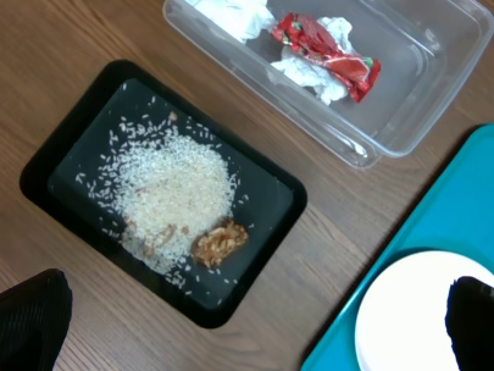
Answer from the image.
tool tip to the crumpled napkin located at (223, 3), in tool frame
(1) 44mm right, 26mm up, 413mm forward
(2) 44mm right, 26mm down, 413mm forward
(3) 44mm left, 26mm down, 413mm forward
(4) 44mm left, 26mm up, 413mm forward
4
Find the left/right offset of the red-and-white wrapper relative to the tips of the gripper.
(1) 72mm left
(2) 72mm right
2
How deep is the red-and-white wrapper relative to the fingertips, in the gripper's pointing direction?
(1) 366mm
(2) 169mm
1
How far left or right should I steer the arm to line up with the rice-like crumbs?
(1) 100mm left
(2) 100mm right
1
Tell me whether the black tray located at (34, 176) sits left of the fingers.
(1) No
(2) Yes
2
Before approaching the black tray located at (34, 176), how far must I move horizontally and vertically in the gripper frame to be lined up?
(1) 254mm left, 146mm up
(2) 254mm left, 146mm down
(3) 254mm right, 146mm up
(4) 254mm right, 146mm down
2
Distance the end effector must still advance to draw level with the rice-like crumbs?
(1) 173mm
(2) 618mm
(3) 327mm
3
